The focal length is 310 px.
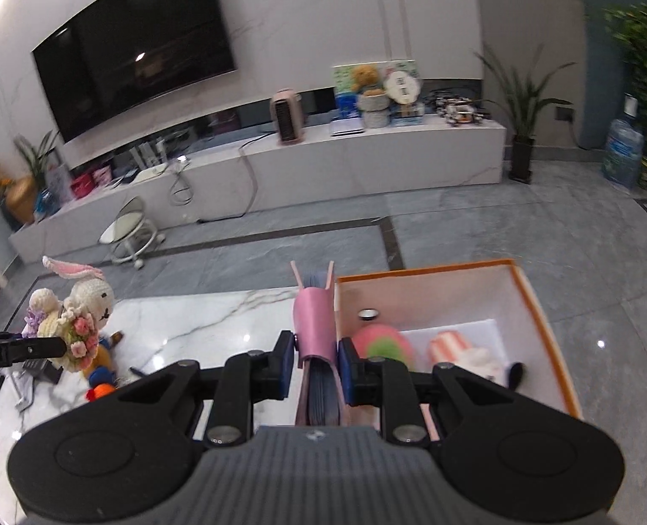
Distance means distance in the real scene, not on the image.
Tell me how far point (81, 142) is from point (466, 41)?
225.8 cm

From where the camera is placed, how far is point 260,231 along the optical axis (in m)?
1.405

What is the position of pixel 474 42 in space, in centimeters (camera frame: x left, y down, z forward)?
(-74.9, -108.9, 115.5)

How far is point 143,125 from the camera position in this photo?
1.458 meters

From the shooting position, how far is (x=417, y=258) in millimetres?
1111

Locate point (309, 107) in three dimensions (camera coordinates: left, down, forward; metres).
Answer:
(0.071, -0.796, 1.494)

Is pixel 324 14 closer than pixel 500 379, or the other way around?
pixel 500 379

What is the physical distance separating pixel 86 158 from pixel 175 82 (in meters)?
0.900

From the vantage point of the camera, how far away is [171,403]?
0.066 meters

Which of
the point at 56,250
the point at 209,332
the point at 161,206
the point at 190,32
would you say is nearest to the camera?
the point at 209,332

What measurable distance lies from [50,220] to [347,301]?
2226 millimetres

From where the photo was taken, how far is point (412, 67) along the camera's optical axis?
125.9 centimetres

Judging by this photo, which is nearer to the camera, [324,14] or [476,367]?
[476,367]

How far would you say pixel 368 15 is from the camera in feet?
3.694

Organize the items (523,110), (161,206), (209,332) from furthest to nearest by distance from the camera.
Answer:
(161,206) → (523,110) → (209,332)

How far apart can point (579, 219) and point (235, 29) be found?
5.995ft

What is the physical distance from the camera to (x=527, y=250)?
1041 millimetres

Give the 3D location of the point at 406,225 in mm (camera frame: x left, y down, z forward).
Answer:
(-338, -149, 1261)

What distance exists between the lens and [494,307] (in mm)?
383

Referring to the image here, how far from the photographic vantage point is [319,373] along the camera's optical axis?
0.123 metres

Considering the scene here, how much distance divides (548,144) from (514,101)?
0.497m

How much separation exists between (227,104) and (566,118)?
6.454 feet
